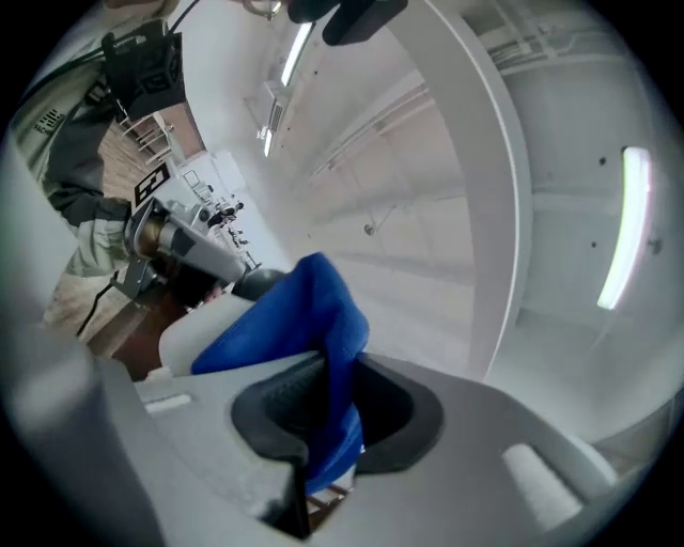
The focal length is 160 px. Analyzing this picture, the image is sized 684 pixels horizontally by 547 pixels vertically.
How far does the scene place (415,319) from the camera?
3.228m

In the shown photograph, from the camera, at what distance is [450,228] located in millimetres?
1891

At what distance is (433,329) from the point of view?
2.926 meters

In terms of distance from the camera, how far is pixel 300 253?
5.424 metres

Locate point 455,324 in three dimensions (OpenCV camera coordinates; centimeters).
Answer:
(201.0, 90.6, 245.5)

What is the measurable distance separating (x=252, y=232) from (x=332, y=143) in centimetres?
413.0

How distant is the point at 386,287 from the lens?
136.21 inches

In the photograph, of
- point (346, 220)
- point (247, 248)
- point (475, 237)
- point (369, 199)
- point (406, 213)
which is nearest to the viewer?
point (475, 237)

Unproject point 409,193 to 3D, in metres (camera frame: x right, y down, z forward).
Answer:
(0.968, -1.142, 2.088)

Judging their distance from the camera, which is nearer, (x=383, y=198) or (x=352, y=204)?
(x=383, y=198)

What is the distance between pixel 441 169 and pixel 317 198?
9.404ft

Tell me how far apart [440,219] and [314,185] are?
9.541 ft

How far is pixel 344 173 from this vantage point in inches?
108.34

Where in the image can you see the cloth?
[300, 321]

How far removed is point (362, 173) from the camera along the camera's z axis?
2.481m

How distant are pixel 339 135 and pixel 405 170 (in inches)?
53.74

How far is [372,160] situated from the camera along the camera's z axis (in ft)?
7.256

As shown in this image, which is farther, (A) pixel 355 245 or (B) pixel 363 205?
(A) pixel 355 245
